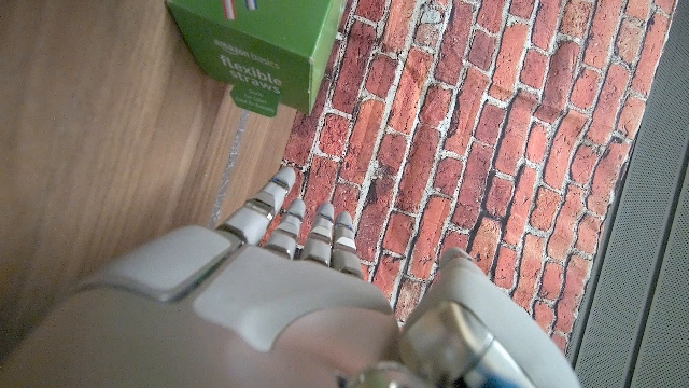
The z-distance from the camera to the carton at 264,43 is 12.9 centimeters.
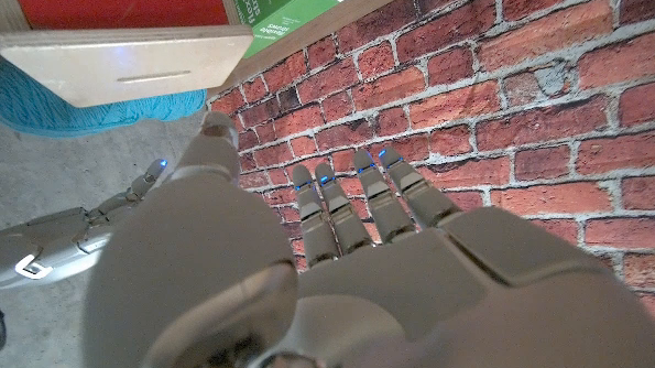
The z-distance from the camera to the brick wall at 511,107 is 48.1 centimeters.
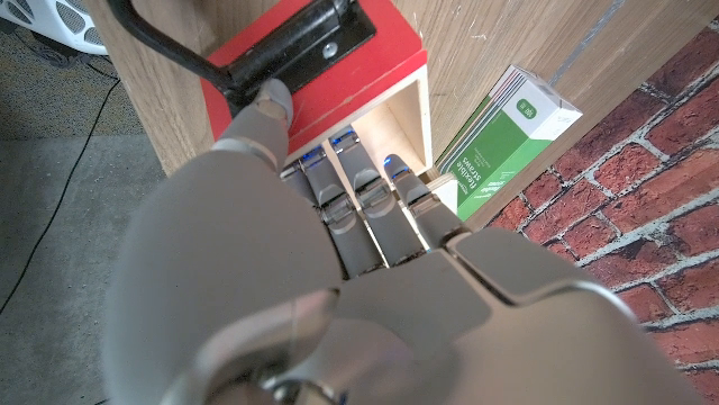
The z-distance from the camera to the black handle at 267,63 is 12.7 centimeters.
